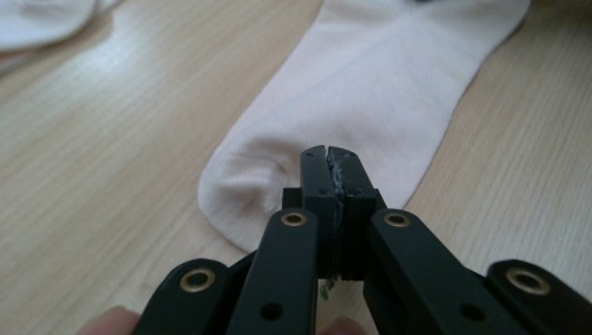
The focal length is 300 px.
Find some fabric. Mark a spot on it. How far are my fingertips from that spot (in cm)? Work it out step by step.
Where the fingertips would meet: pixel (323, 184), depth ≈ 11.2 cm
Fabric: pixel (362, 94), depth ≈ 12.9 cm
Forward = object depth − fingertip depth = 12.9 − 11.2 = 1.7 cm
Right of the fingertips ≈ 1.8 cm
Down from the fingertips ≈ -3.8 cm
Straight-line distance = √(forward² + right² + down²) = √(1.7² + 1.8² + (-3.8)²) = 4.5 cm
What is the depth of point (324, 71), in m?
0.139
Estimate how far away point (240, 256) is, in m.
0.100
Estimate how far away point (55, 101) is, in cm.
13.1
